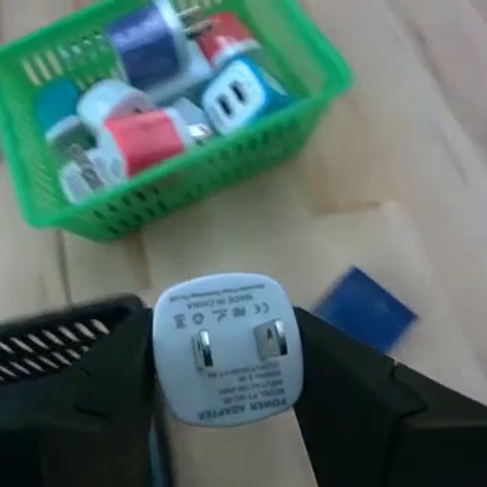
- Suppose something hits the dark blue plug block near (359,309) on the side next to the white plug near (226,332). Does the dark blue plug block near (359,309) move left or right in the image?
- right
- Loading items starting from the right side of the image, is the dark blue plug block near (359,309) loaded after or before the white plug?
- before
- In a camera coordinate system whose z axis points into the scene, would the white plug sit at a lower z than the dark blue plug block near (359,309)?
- yes
